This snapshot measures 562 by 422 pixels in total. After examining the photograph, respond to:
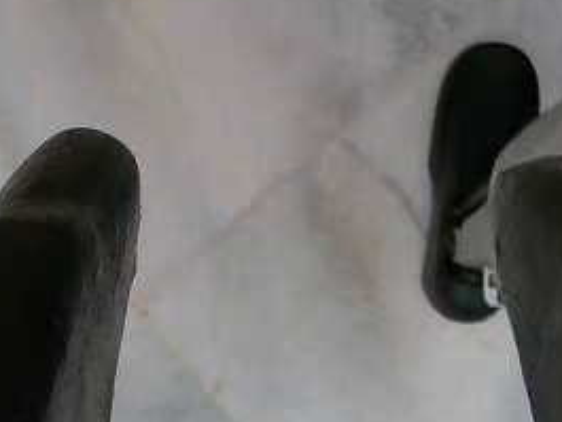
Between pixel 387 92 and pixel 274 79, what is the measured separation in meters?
0.081

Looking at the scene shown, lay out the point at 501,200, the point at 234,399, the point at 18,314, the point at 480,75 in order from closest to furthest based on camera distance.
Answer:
the point at 18,314 < the point at 501,200 < the point at 480,75 < the point at 234,399

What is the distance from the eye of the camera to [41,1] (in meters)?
0.621

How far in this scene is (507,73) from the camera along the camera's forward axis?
1.943ft

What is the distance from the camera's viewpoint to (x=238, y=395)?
2.158 ft

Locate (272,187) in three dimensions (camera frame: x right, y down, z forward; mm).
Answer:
(-7, -18, 632)

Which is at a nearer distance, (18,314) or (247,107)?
(18,314)

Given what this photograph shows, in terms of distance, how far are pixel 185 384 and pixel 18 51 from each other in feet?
0.916

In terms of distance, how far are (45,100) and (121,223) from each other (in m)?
0.570

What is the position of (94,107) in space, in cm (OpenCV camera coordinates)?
(-13.9, -7.8, 63.2)

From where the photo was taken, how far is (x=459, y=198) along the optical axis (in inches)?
23.54

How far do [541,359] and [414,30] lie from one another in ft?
1.774

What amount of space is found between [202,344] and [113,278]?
0.576m

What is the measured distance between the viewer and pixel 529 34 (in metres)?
0.605

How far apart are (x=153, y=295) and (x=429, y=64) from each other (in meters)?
0.265

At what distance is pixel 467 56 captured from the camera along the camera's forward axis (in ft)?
1.973

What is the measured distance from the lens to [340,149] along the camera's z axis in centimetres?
62.5

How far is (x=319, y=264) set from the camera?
63.8cm

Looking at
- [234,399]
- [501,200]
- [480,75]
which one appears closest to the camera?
[501,200]

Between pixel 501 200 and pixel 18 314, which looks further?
pixel 501 200

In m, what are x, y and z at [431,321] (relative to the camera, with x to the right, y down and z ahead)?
(0.108, 0.079, 0.638)

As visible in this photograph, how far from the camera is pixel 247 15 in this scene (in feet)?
2.016
